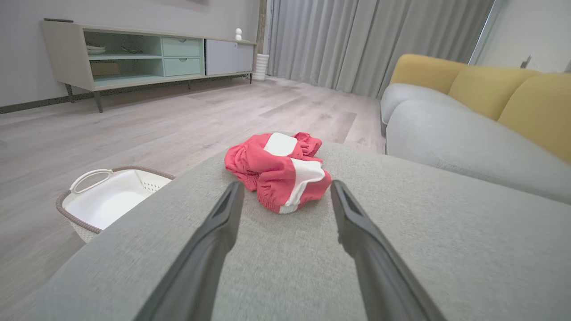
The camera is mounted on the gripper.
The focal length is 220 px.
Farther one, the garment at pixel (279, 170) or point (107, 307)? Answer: The garment at pixel (279, 170) lies farther out.
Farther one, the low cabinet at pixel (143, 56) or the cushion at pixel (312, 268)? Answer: The low cabinet lies farther out.
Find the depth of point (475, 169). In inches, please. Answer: I'd estimate 22.1 inches.
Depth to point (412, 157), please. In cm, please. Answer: Its depth is about 73.6 centimetres.
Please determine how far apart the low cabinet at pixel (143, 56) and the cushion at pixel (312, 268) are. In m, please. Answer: approx 1.878 metres
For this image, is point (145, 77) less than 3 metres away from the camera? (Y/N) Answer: Y
